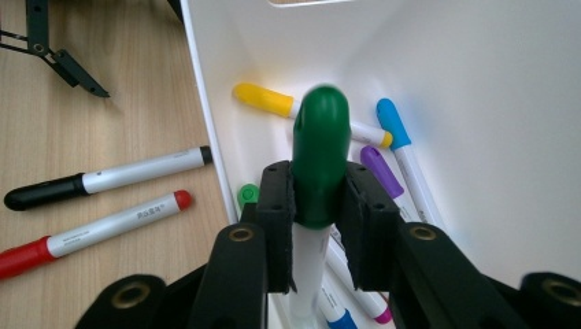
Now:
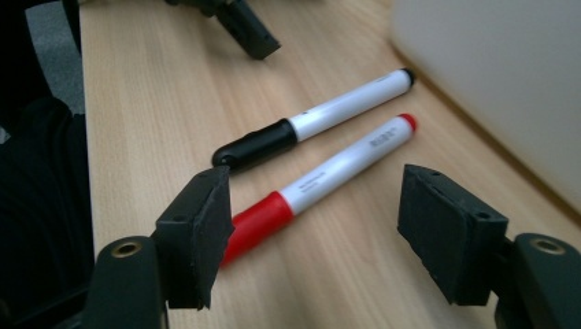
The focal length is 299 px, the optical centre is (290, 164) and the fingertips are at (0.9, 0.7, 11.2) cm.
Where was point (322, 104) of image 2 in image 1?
[117, 168]
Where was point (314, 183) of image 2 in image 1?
[77, 238]
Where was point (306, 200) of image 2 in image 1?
[67, 249]
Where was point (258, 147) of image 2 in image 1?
[44, 195]
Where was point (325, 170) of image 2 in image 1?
[90, 230]
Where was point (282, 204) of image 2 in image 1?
[43, 251]
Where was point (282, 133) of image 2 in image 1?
[71, 187]
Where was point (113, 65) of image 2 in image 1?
out of view
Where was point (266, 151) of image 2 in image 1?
[56, 198]
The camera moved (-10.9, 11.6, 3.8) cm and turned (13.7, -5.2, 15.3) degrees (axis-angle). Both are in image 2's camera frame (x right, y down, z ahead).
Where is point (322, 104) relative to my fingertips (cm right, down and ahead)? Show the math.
In image 1: (117, 168)
Lens distortion: small
With the camera's turn undone = (117, 168) rotated by (-13.7, 5.2, -15.3) degrees = (160, 281)
Disparity in y = 281 − 104 = 177 px
Pixels from centre = 281 − 164 = 117 px
Depth = (focal length × move down − pixels from centre × move ahead) ÷ disparity = (299 × 11.6 − 117 × 3.8) ÷ 177 = (3468.4 − 444.6) ÷ 177 = 3023.8 ÷ 177 = 17.1 cm
Right of the camera = (x − centre x) × depth ÷ focal length = (322 − 290) × 17.1 ÷ 299 = 1.8 cm
Down from the camera = (y − centre y) × depth ÷ focal length = (104 − 164) × 17.1 ÷ 299 = -3.4 cm
From the fingertips = (right, down, depth) − fingertips = (1.8, -3.4, 17.1) − (0.9, 0.7, 11.2) = (0.9, -4.1, 5.9) cm
Between the fingers? no
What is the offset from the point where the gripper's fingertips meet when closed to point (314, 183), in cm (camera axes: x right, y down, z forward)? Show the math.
In image 1: (77, 238)
Lens distortion: small
With the camera's turn undone = (77, 238) rotated by (-13.7, 5.2, -15.3) degrees = (132, 368)
Disparity in y = 368 − 183 = 185 px
Pixels from centre = 368 − 164 = 204 px
Depth = (focal length × move down − pixels from centre × move ahead) ÷ disparity = (299 × 11.6 − 204 × 3.8) ÷ 185 = (3468.4 − 775.2) ÷ 185 = 2693.2 ÷ 185 = 14.6 cm
Right of the camera = (x − centre x) × depth ÷ focal length = (314 − 290) × 14.6 ÷ 299 = 1.2 cm
Down from the camera = (y − centre y) × depth ÷ focal length = (183 − 164) × 14.6 ÷ 299 = 0.9 cm
From the fingertips = (right, down, depth) − fingertips = (1.2, 0.9, 14.6) − (0.9, 0.7, 11.2) = (0.3, 0.2, 3.4) cm
Between the fingers? no
